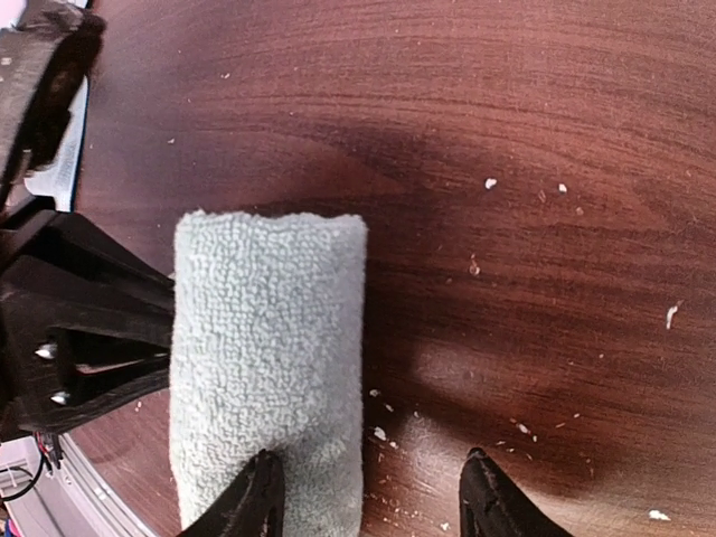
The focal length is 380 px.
Between the spot at pixel (178, 445) and the spot at pixel (441, 459), the lens is nearest to the spot at pixel (178, 445).
The range from the camera to the spot at pixel (367, 182) is 124 mm.
The z-distance from the camera to the spot at pixel (301, 229) is 84 mm.
The z-distance from the camera to the spot at pixel (144, 273) is 123 mm.
From where the picture was taken, the spot at pixel (348, 426) is about 94 mm away.
